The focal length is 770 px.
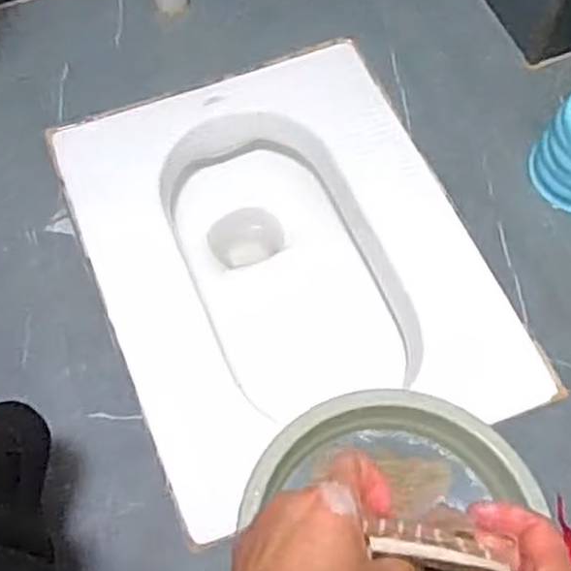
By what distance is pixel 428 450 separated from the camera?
77.1 cm

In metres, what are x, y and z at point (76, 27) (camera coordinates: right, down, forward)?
(-0.290, -0.357, 1.048)

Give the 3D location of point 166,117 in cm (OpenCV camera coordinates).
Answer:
(-15.6, -21.9, 99.4)

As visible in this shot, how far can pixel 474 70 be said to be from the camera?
3.467 ft

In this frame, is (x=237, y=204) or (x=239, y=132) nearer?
(x=239, y=132)

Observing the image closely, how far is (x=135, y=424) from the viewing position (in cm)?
83.0

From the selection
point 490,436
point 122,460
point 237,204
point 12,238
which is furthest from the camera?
point 237,204

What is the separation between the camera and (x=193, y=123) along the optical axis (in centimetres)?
99.4

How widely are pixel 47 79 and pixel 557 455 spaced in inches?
30.63

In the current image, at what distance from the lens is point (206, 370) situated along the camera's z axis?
2.810 feet

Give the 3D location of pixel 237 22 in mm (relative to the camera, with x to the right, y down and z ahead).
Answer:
(-68, -370, 1073)

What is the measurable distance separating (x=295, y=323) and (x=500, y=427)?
0.305 metres

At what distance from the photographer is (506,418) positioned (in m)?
0.830

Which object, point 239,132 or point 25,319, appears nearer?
point 25,319

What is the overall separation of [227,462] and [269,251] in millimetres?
381

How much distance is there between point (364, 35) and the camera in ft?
3.505

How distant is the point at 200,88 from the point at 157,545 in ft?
1.888

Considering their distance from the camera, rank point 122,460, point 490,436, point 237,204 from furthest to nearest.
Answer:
point 237,204
point 122,460
point 490,436

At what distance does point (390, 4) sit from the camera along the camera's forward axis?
1090 mm

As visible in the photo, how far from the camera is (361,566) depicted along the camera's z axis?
1.210 ft

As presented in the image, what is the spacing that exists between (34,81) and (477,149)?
0.587 metres

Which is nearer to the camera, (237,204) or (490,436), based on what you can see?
(490,436)

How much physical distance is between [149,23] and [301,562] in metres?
0.883
